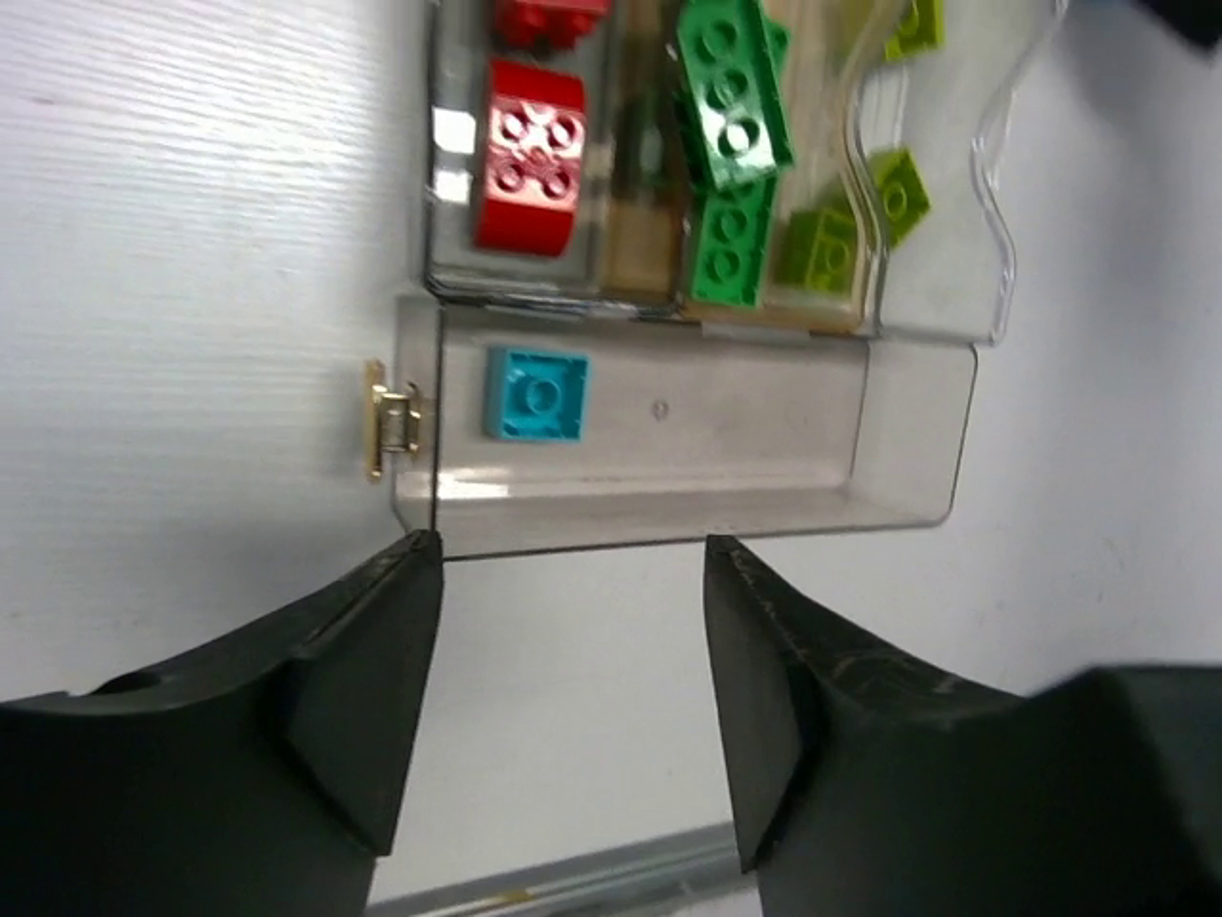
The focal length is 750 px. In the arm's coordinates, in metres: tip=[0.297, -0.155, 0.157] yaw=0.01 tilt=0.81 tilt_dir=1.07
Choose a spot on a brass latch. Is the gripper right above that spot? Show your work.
Brass latch: pixel (392, 421)
Where the gripper would land: (405, 441)
Gap right in the picture: about -0.012 m
Gap up in the picture: about 0.012 m
Picture right, in the arm's axes = (cos(yaw), sin(yaw)) = (cos(0.01), sin(0.01)) = (1.000, 0.010)
Picture up, in the arm's axes = (-sin(yaw), cos(yaw)) = (-0.010, 1.000)
Move = gap right * picture right + gap up * picture up = -0.012 * (1.000, 0.010) + 0.012 * (-0.010, 1.000) = (-0.012, 0.012) m
Goal = tip + move = (0.297, -0.155) + (-0.012, 0.012) = (0.285, -0.143) m
Distance to move = sqrt((-0.012)^2 + 0.012^2) = 0.017 m
Lined up (within 0.02 m)? 0.017 < 0.02, so yes
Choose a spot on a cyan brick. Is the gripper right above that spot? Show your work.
Cyan brick: pixel (537, 394)
Where the gripper would land: (405, 441)
Gap right in the picture: about 0.046 m
Gap up in the picture: about 0.016 m
Picture right, in the arm's axes = (cos(yaw), sin(yaw)) = (cos(0.01), sin(0.01)) = (1.000, 0.010)
Picture up, in the arm's axes = (-sin(yaw), cos(yaw)) = (-0.010, 1.000)
Move = gap right * picture right + gap up * picture up = 0.046 * (1.000, 0.010) + 0.016 * (-0.010, 1.000) = (0.046, 0.016) m
Goal = tip + move = (0.297, -0.155) + (0.046, 0.016) = (0.343, -0.139) m
Distance to move = sqrt(0.046^2 + 0.016^2) = 0.049 m
Lined up (within 0.02 m)? 0.049 >= 0.02, so no
